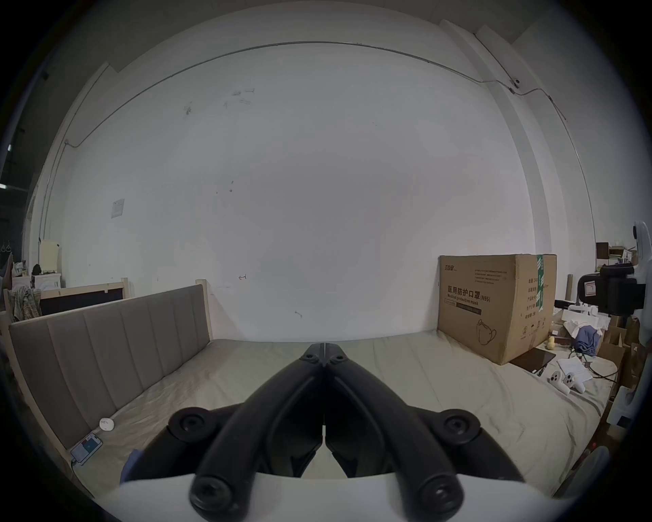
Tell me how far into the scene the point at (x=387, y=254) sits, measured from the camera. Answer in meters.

Its depth is about 1.134 meters.

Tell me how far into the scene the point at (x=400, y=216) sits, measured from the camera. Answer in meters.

Its depth is about 1.133 meters.

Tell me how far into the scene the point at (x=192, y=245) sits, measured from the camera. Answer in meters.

Its depth is about 1.077 meters.

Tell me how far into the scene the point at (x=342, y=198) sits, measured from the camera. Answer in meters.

Its depth is about 1.120 meters.

